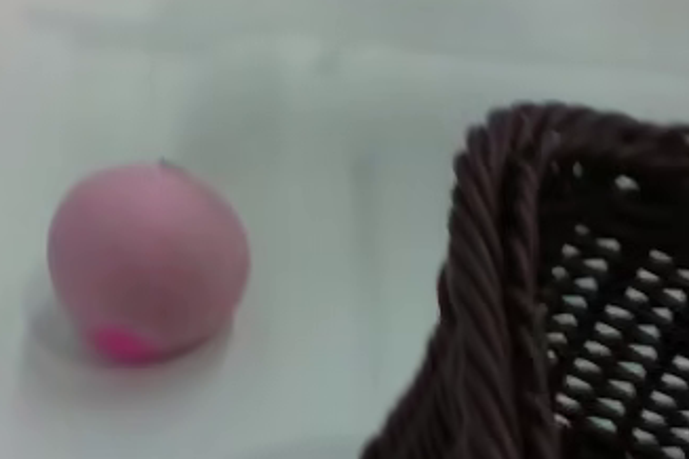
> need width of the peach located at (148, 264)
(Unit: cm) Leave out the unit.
7.4
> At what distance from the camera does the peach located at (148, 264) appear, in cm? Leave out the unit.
45.7
